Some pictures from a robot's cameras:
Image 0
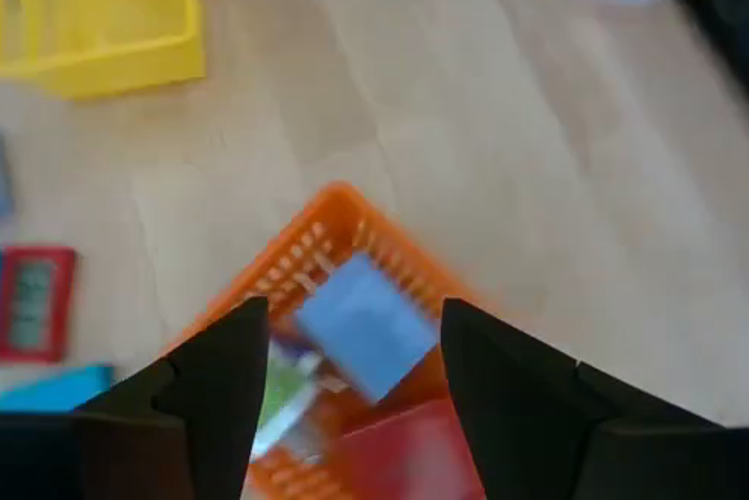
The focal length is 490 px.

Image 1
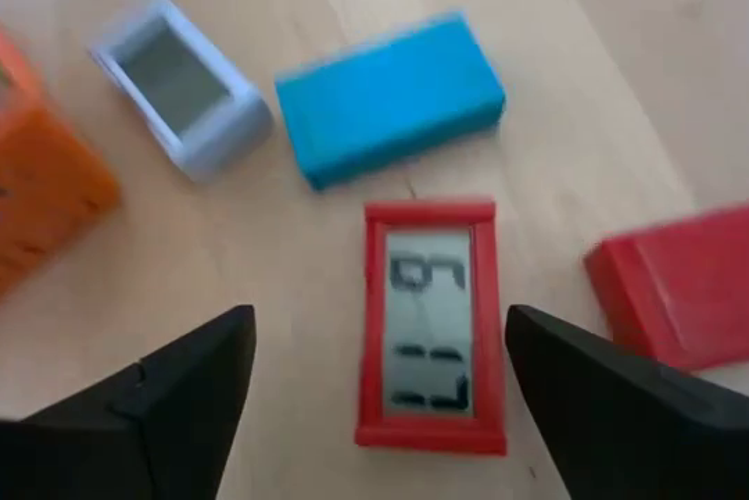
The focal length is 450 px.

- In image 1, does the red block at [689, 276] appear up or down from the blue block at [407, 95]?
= down
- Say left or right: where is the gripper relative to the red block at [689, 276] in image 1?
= left
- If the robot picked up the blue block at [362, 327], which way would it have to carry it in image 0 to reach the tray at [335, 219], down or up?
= up
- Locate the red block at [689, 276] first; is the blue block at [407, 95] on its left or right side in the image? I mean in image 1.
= left
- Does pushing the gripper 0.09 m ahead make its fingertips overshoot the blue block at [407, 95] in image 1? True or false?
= true
